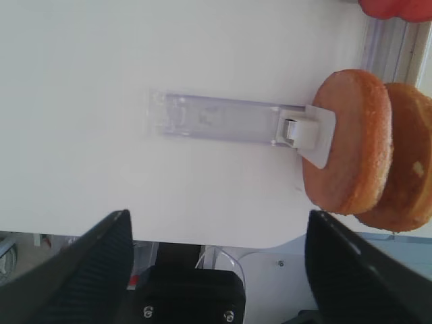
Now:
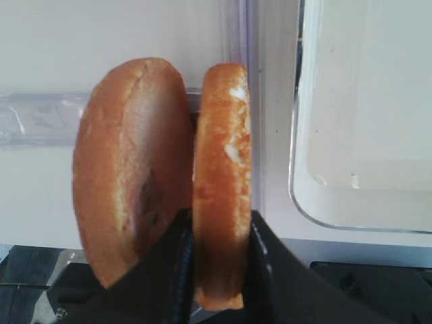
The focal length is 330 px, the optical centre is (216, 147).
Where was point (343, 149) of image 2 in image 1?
hidden
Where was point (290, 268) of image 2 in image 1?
on the gripper
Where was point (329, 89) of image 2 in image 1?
hidden
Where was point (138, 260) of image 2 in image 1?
on the gripper
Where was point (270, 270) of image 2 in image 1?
on the gripper
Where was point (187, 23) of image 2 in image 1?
[336, 63]
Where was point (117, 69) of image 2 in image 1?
[349, 69]
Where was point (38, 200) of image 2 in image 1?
[168, 189]
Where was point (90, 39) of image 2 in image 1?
[267, 63]
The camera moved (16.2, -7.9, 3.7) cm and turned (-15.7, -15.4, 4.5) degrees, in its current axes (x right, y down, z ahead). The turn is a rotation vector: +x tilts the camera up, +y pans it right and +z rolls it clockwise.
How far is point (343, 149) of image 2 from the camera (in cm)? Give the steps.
Same point in image 1: hidden, so can't triangulate
Estimated depth ≈ 18.5 cm
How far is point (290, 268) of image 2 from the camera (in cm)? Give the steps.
Same point in image 1: it moves with the camera, so can't triangulate
Estimated depth ≈ 7.9 cm
